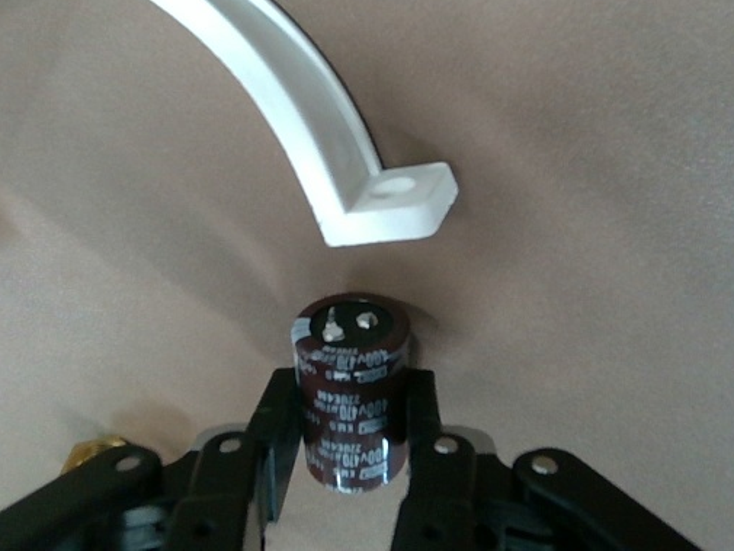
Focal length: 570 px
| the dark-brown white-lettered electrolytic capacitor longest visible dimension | 5 centimetres. |
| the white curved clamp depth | 12 centimetres. |
